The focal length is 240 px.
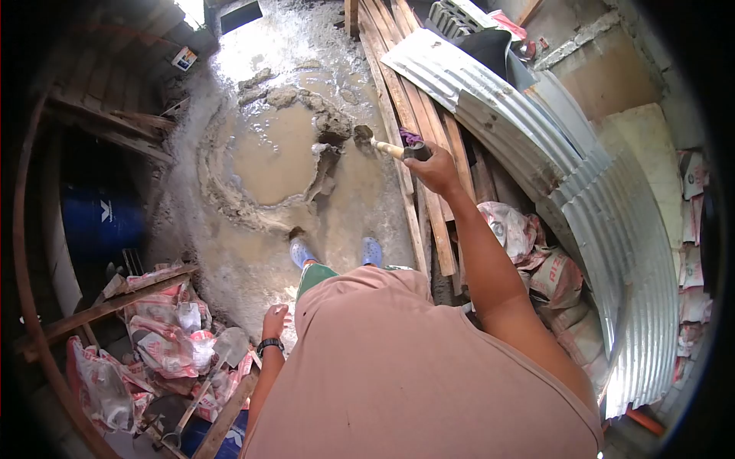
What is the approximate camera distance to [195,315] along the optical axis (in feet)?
4.013

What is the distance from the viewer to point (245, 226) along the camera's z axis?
142.7cm

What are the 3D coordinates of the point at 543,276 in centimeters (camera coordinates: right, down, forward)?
(120.5, 24.8, 117.2)

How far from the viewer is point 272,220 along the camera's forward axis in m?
1.378

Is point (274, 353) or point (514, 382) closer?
point (514, 382)

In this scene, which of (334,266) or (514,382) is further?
(334,266)

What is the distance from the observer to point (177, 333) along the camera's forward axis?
1.107 m

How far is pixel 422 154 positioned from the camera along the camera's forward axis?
44.3 cm

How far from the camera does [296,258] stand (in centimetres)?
136.9

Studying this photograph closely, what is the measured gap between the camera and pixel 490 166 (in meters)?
1.434

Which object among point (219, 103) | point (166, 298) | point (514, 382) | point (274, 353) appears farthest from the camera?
point (219, 103)

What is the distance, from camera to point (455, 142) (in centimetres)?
131.6

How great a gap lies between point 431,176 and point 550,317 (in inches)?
64.17

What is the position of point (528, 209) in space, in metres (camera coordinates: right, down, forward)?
(1.243, -0.215, 1.396)

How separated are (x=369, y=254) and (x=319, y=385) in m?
1.164

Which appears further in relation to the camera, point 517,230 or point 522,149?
point 517,230

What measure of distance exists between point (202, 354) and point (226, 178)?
1.217 m

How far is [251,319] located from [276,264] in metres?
0.459

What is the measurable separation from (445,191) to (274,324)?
1.746 feet

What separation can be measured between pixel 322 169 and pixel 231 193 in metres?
0.601

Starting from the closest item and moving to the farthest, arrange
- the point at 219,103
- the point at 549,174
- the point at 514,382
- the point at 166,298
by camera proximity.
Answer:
the point at 514,382 < the point at 549,174 < the point at 166,298 < the point at 219,103

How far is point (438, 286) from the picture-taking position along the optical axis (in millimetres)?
1492

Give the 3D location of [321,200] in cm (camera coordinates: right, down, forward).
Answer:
(-22.9, -23.7, 142.4)
